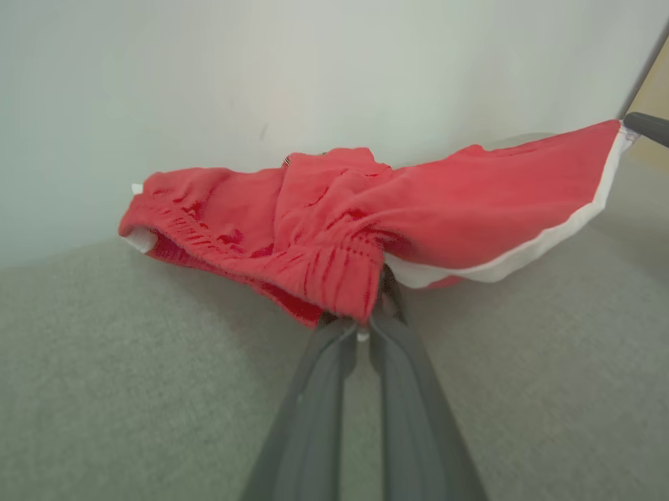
Query: Tell me the distance between the point at x=177, y=156 and the point at x=569, y=278. Use mm.
Result: Approximately 381mm.
Query: whats closer to the camera the point at x=569, y=278 or the point at x=177, y=156
Result: The point at x=569, y=278.
Query: Which is the more faraway one, the point at x=349, y=142 or the point at x=43, y=41?
Result: The point at x=349, y=142.
Query: Can you see whether the point at x=122, y=34 or the point at x=165, y=105 is farther from the camera?
Result: The point at x=165, y=105.
